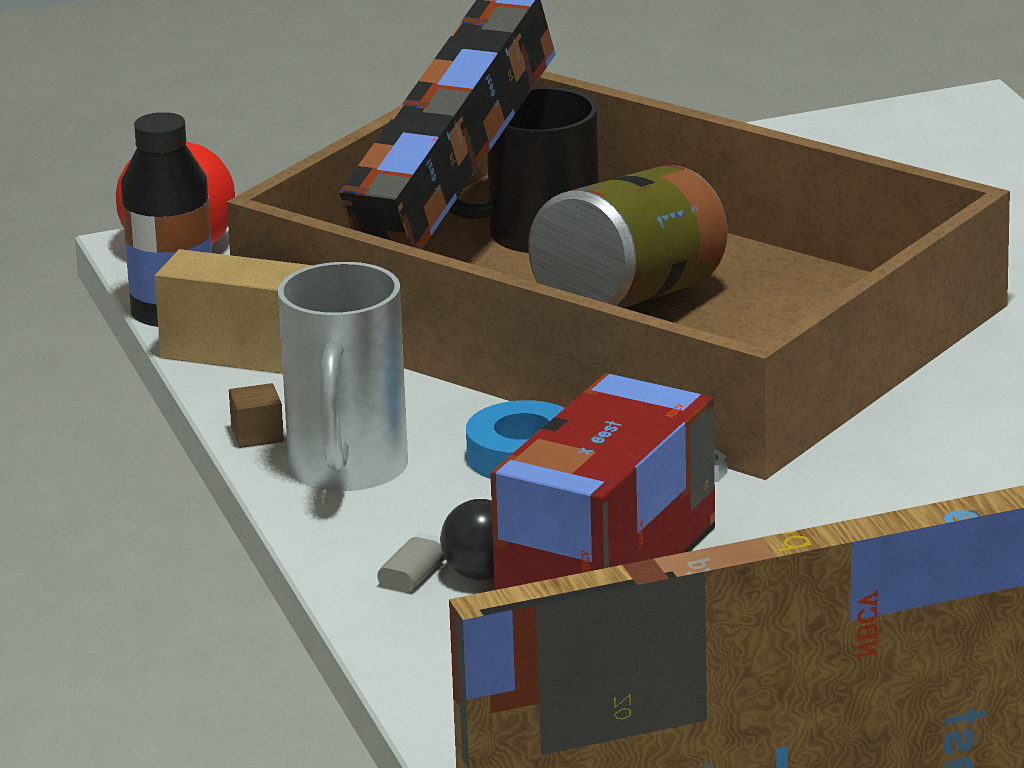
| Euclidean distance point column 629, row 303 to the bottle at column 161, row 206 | 0.3 m |
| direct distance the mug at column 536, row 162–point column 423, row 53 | 2.1 m |
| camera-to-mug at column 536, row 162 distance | 2.7 m |
